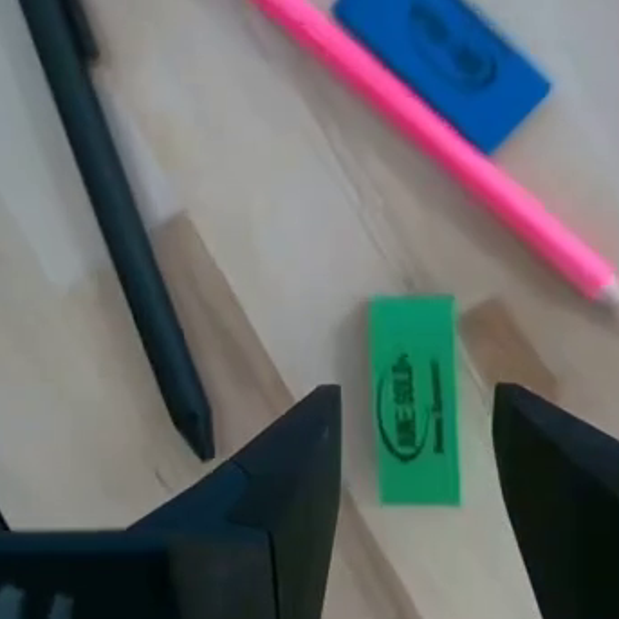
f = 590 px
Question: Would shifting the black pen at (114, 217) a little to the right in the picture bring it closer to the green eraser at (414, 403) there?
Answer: yes

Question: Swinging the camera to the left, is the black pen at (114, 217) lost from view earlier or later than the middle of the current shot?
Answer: later

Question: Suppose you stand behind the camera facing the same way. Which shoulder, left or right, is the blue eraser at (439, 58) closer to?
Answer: right

